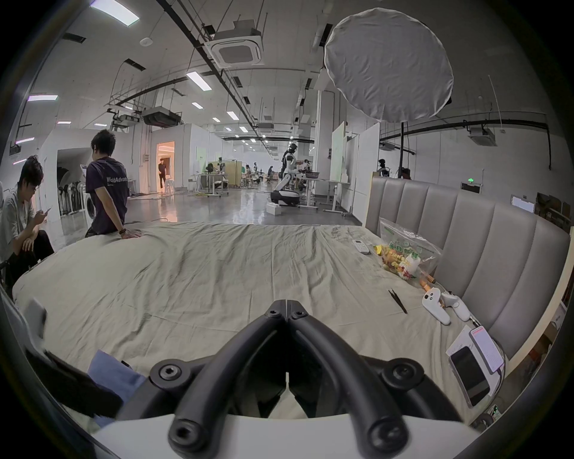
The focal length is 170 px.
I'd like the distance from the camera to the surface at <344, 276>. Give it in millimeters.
Approximately 531 mm.
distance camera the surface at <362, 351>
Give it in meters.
That's 0.264 m.
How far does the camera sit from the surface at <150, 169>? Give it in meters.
The surface at <150, 169> sits about 5.496 m away.
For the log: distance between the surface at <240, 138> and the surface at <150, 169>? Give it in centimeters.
About 424.1 cm.
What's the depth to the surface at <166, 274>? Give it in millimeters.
Somewhere near 452 mm.
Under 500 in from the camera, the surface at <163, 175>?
yes
